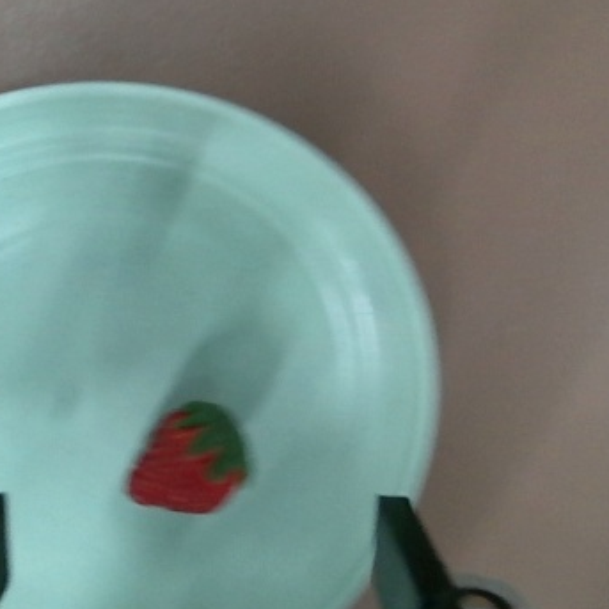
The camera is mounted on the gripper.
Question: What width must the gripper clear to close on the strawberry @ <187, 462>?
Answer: roughly 3.1 cm

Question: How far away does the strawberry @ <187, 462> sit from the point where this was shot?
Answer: roughly 19.4 cm

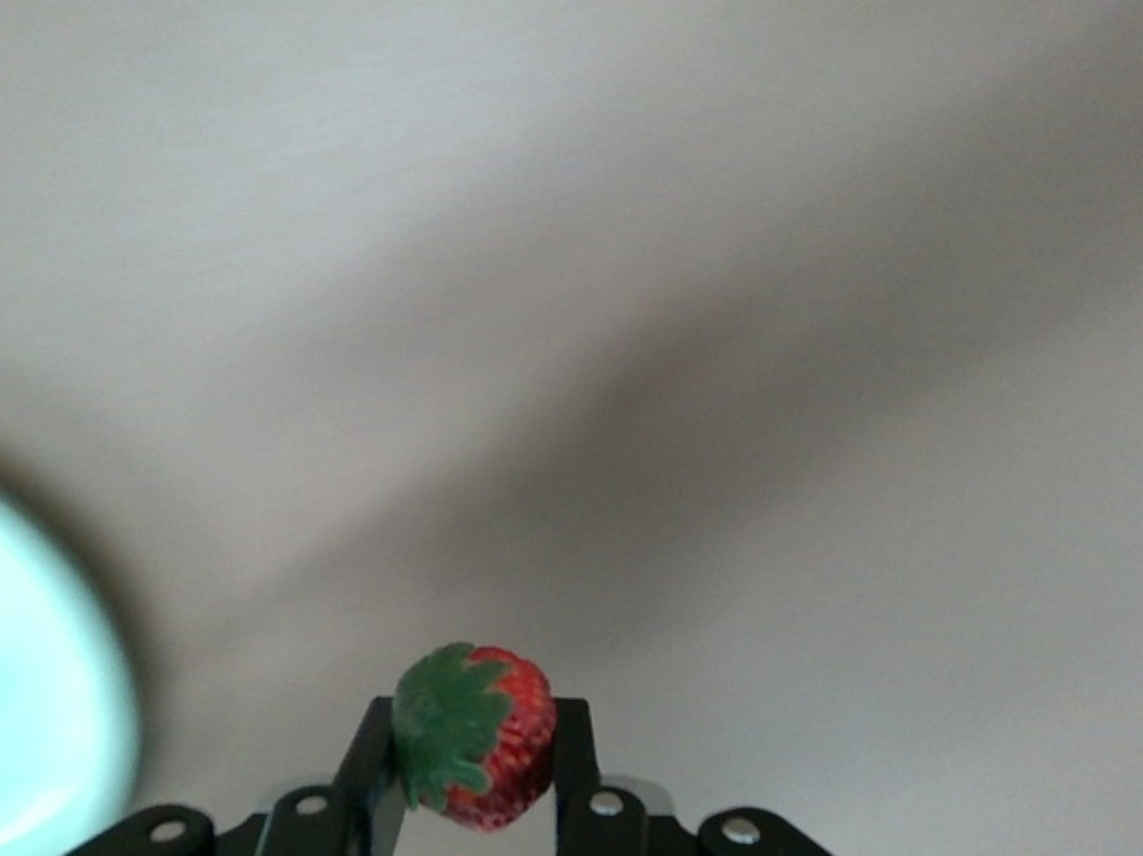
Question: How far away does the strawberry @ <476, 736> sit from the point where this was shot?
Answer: roughly 13.6 cm

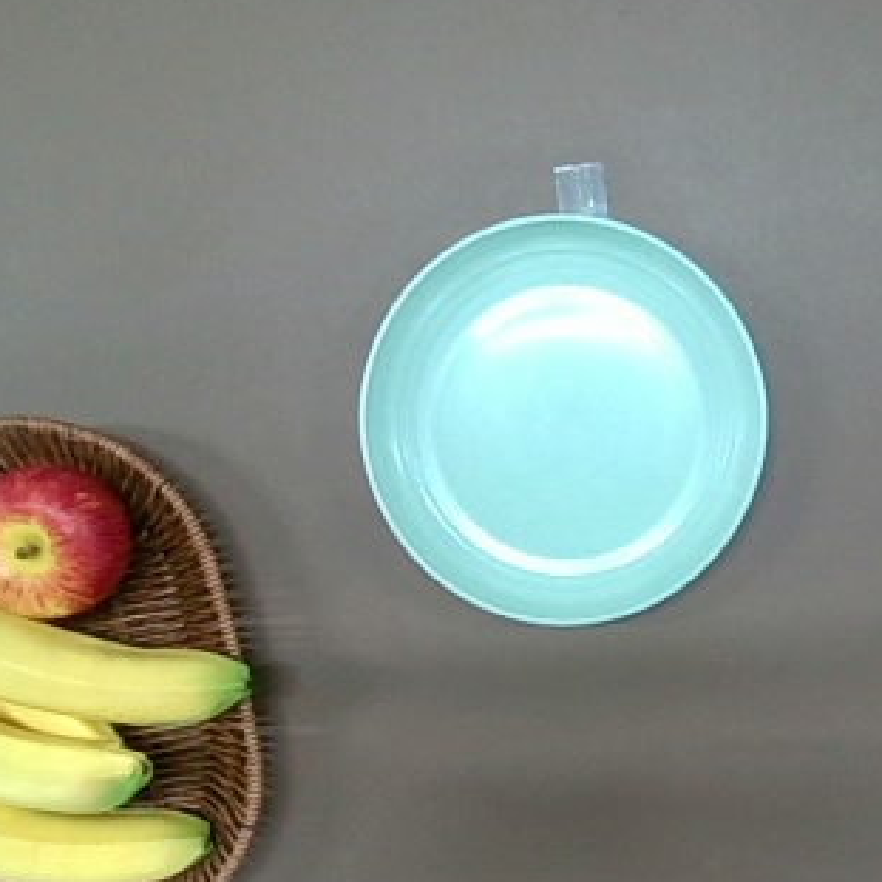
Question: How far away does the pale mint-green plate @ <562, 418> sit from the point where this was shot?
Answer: roughly 54.9 cm

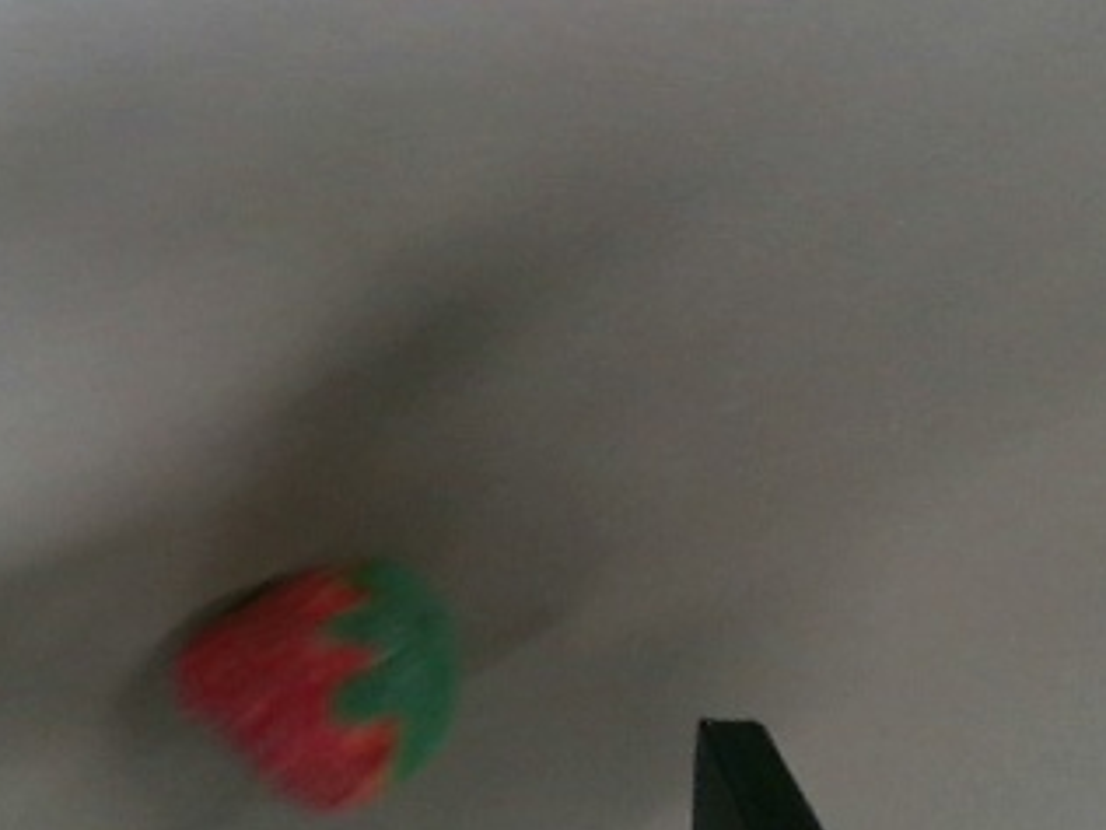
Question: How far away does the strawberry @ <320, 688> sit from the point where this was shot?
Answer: roughly 17.1 cm

